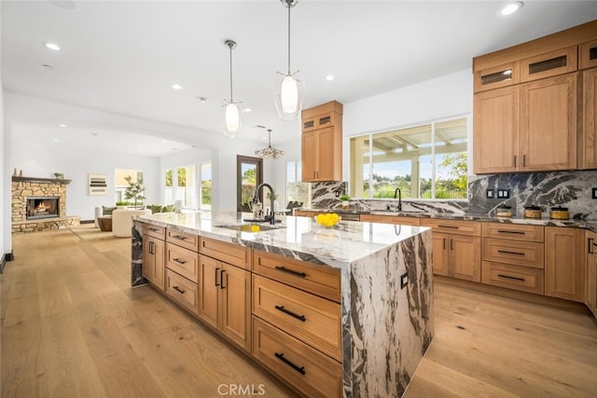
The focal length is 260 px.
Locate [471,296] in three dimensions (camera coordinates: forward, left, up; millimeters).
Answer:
(2854, -1935, -1095)

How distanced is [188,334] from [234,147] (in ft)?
20.8

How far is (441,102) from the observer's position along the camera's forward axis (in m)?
3.78

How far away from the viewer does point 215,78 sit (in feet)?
12.7

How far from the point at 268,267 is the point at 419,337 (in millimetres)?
1155

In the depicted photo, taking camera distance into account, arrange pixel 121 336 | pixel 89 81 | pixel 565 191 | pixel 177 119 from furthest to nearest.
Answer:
pixel 177 119, pixel 89 81, pixel 565 191, pixel 121 336

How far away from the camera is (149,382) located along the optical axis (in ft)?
5.06

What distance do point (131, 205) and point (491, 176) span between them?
1040cm

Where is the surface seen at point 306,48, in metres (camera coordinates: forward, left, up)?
(3.02, -0.09, 1.79)

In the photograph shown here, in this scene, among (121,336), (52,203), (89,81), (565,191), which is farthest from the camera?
(52,203)

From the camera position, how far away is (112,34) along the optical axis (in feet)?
8.98

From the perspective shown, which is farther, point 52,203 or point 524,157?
point 52,203

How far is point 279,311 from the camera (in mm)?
1434

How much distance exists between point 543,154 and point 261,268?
3.35 meters

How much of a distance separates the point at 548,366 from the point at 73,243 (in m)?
7.87

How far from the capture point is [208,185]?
379 inches

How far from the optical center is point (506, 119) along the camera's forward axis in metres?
3.05

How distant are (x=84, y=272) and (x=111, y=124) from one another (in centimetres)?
317

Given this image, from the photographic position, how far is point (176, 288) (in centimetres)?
245

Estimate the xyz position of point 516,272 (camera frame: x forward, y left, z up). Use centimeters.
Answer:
(272, -232, -79)

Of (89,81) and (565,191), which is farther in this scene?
(89,81)

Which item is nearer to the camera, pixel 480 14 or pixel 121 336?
pixel 121 336

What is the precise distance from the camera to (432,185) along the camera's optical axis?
13.1ft
